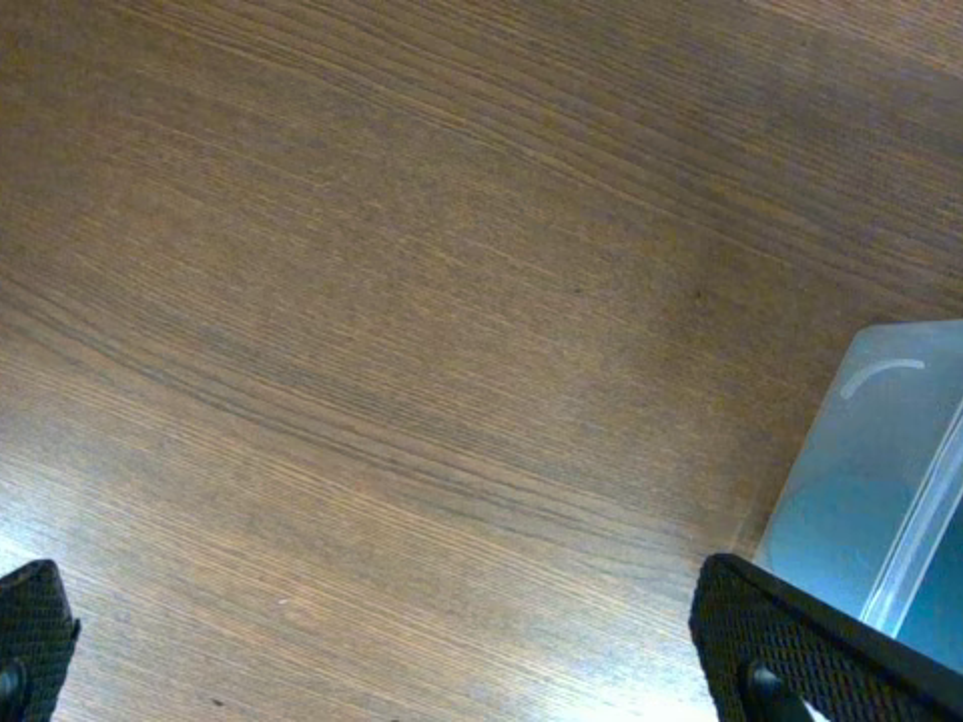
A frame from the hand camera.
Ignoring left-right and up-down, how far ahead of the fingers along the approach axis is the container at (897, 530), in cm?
Something like 9.3 cm.
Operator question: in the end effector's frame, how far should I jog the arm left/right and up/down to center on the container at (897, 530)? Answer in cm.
Shift 16.6 cm to the right and 6.9 cm down.
